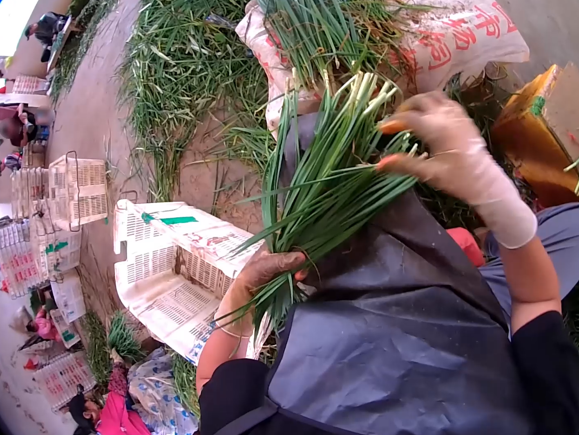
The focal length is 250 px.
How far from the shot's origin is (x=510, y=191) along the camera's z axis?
181mm

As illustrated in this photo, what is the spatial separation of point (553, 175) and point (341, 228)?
26.22 inches

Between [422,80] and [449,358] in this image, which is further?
[422,80]

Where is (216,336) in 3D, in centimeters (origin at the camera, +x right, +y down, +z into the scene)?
(-12.9, 20.0, 38.1)

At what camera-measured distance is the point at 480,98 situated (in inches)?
23.08

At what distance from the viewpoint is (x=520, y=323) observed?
0.667 feet

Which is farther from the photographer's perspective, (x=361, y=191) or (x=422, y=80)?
(x=422, y=80)

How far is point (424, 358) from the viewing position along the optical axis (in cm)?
18.6

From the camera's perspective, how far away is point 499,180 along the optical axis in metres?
0.18

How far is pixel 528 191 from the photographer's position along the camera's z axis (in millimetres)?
556

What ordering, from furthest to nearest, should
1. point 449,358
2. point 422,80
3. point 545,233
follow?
1. point 422,80
2. point 545,233
3. point 449,358

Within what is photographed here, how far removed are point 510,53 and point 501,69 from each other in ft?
0.92

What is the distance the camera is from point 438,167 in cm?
20.5

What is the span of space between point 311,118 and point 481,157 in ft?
0.81

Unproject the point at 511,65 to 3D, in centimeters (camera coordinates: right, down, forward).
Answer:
(75.3, -53.9, 48.8)

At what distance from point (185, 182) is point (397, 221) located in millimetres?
1003

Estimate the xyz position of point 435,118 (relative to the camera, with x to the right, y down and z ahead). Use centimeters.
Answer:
(13.9, -9.7, 19.9)

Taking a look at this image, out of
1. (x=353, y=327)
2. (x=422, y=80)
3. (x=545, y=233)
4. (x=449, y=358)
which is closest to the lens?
(x=449, y=358)

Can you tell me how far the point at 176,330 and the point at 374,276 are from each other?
87.9cm

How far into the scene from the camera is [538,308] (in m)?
0.19

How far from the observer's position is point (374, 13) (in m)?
0.36

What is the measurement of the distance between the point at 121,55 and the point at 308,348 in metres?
2.12
